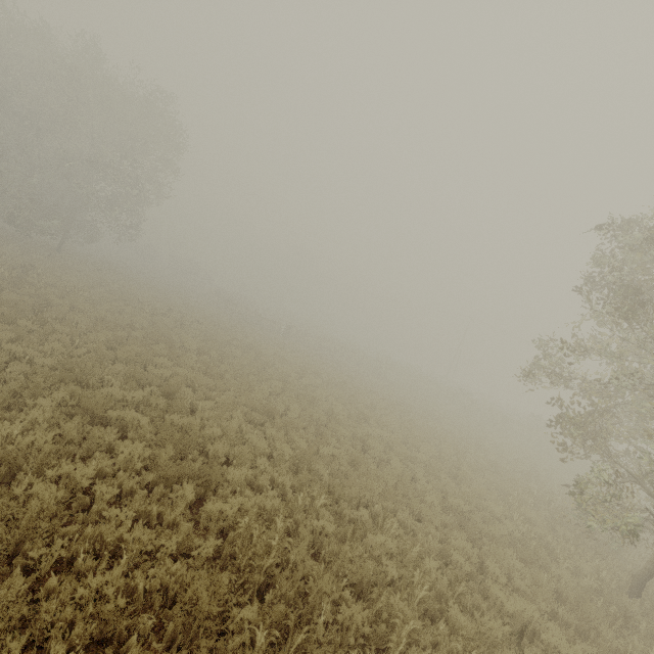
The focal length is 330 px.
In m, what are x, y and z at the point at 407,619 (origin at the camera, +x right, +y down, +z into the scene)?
(1.31, 4.77, 5.32)

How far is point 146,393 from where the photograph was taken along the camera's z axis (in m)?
9.70

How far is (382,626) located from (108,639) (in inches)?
152

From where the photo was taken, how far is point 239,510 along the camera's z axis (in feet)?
22.2

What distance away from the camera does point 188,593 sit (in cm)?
432

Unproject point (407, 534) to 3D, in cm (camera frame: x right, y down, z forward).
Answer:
(209, 541, 850)

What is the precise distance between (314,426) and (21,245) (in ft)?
96.4

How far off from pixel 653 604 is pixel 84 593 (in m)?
13.5

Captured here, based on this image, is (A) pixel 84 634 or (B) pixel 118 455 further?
(B) pixel 118 455

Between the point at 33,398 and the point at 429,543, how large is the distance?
390 inches

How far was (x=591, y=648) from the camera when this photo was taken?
21.0 ft

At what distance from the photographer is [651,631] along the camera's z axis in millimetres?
7590

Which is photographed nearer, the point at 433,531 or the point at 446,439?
the point at 433,531

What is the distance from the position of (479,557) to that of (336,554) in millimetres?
4325

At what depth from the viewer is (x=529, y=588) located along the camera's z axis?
26.2ft

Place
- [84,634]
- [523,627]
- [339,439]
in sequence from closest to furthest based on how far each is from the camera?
[84,634] → [523,627] → [339,439]

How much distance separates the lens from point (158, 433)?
7.94 metres

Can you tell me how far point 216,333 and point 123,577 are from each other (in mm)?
18019

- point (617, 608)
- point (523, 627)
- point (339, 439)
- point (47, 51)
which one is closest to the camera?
point (523, 627)

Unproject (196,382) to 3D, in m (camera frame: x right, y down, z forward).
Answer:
(-4.77, 2.04, 11.97)

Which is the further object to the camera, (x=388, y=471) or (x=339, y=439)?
(x=339, y=439)

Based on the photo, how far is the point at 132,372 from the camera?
33.9ft

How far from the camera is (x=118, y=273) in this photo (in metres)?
29.7
